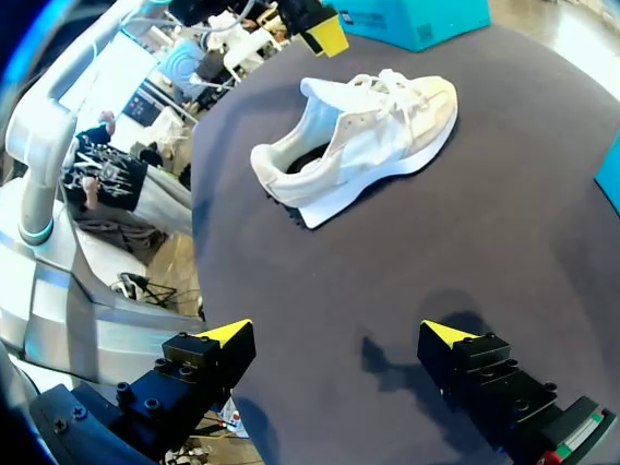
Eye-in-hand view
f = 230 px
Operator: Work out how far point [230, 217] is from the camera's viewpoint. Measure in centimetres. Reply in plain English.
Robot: Looking through the camera, point [230, 217] is about 43 centimetres away.
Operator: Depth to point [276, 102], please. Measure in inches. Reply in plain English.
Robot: Point [276, 102] appears at a camera distance of 20 inches.
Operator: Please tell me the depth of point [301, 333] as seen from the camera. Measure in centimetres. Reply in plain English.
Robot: In this image, the depth of point [301, 333] is roughly 27 centimetres.
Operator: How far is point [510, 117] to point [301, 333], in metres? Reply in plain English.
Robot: A straight line from point [510, 117] to point [301, 333] would be 0.42 metres long.
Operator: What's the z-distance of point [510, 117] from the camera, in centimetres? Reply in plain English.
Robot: Relative to the camera, point [510, 117] sits at a depth of 20 centimetres.
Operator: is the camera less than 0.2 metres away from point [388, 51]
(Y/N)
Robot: N
